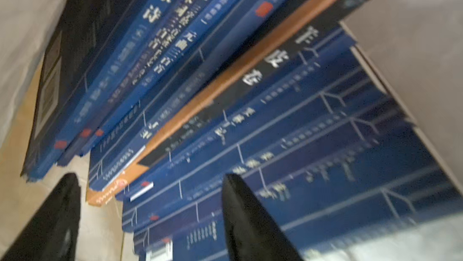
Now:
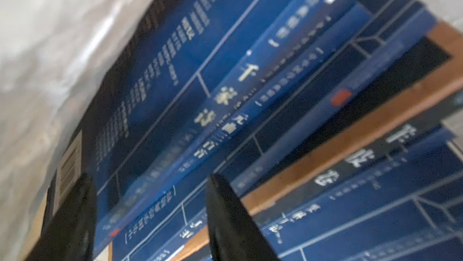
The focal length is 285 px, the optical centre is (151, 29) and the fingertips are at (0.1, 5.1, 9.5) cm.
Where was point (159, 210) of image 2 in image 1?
[127, 121]
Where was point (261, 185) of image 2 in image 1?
[204, 88]
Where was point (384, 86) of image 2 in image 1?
out of view
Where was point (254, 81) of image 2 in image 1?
out of view
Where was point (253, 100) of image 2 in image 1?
[199, 17]
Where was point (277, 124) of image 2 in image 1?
[216, 36]
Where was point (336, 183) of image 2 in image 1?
[262, 85]
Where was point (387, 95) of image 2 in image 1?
[298, 4]
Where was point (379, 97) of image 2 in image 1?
[292, 7]
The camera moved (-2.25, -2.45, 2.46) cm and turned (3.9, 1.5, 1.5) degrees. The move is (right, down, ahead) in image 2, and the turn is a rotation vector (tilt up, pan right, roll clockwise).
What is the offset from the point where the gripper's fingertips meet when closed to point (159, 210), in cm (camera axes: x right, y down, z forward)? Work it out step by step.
Same point in image 1: (127, 121)
Lens distortion: small
Corrected for the turn = (127, 121) rotated by (-3.9, -1.5, -1.5) degrees = (122, 144)
Disparity in y = 144 - 210 = -66 px
Pixels from centre = 144 - 29 = 115 px
Depth = (focal length * move down - pixels from centre * move ahead) / disparity = (285 * (-2.45) - 115 * 2.46) / (-66) = (-698.25 - 282.9) / (-66) = -981.15 / (-66) = 14.9 cm
Right of the camera ≈ 0.4 cm
Down from the camera ≈ 8.8 cm
From the fingertips = (right, down, depth) - fingertips = (0.4, 8.8, 14.9) - (0.1, 5.1, 9.5) = (0.3, 3.7, 5.4) cm
Between the fingers? no
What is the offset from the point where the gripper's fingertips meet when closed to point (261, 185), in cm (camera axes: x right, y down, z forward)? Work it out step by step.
Same point in image 1: (204, 88)
Lens distortion: small
Corrected for the turn = (204, 88) rotated by (-3.9, -1.5, -1.5) degrees = (199, 107)
Disparity in y = 107 - 185 = -78 px
Pixels from centre = 107 - 29 = 78 px
Depth = (focal length * move down - pixels from centre * move ahead) / disparity = (285 * (-2.45) - 78 * 2.46) / (-78) = (-698.25 - 191.88) / (-78) = -890.13 / (-78) = 11.4 cm
Right of the camera ≈ 4.4 cm
Down from the camera ≈ 5.8 cm
From the fingertips = (right, down, depth) - fingertips = (4.4, 5.8, 11.4) - (0.1, 5.1, 9.5) = (4.3, 0.7, 1.9) cm
Between the fingers? maybe
